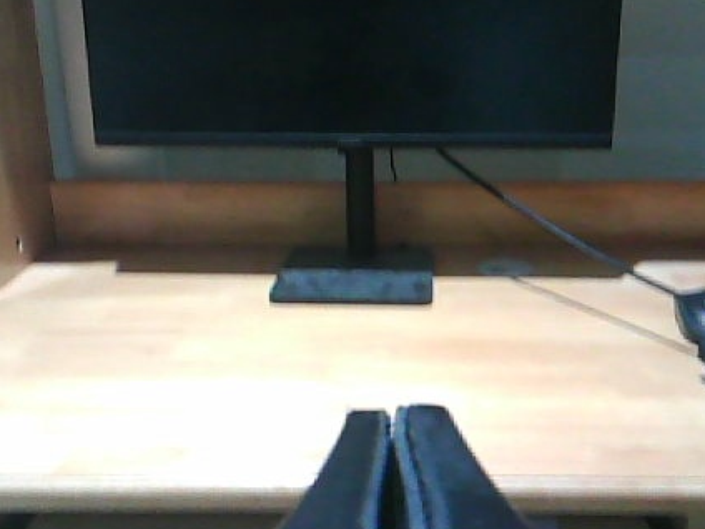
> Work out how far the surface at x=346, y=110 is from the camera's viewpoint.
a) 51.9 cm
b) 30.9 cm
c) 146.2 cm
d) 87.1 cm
d) 87.1 cm
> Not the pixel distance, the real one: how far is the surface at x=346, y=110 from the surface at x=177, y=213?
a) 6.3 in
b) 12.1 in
b) 12.1 in
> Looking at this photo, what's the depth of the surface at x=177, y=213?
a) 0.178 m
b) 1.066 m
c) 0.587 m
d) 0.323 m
b) 1.066 m
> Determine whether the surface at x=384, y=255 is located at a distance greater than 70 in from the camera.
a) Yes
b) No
b) No
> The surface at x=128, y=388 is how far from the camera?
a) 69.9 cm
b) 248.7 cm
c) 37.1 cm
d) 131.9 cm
a) 69.9 cm
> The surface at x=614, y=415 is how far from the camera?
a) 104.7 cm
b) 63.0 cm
b) 63.0 cm
